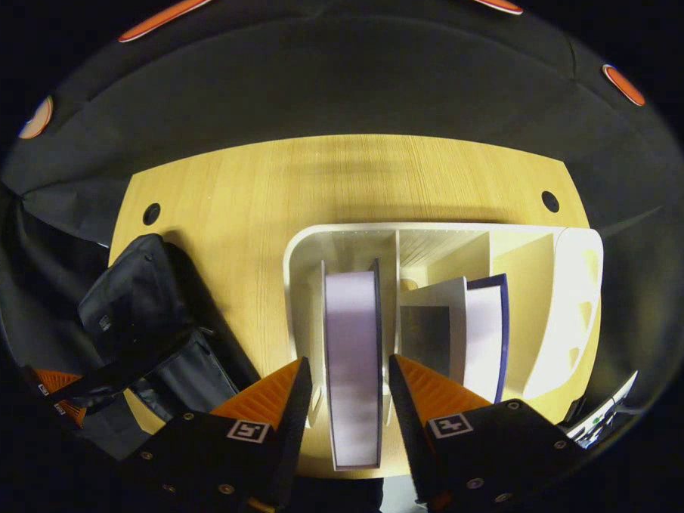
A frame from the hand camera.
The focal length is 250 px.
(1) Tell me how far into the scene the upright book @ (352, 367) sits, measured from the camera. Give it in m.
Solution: It's 0.115 m away.
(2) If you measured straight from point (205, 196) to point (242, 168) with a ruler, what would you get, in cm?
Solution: approx 8.9 cm
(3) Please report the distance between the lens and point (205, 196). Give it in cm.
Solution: Close to 37.3 cm.
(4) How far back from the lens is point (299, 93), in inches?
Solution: I'd say 10.1 in.
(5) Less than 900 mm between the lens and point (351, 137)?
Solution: yes
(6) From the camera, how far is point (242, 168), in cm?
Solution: Depth: 38.0 cm.
